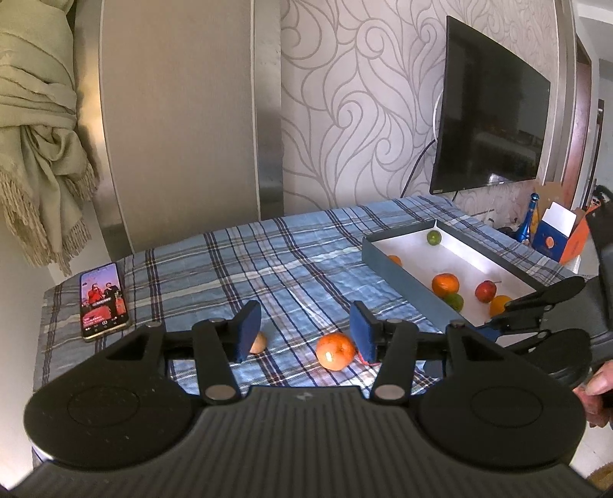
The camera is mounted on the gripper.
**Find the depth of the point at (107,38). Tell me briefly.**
Depth: 306 millimeters.

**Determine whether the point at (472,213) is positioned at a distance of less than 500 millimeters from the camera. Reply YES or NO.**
NO

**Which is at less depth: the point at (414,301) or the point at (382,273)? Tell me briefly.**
The point at (414,301), by the look of it.

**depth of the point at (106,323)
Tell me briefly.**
It's about 295 millimeters away.

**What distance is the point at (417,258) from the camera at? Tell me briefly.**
Somewhere near 446 millimeters.

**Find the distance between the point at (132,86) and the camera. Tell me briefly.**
377 millimeters or so.

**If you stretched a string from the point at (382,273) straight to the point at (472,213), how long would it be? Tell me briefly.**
Around 900 millimeters, point to point.

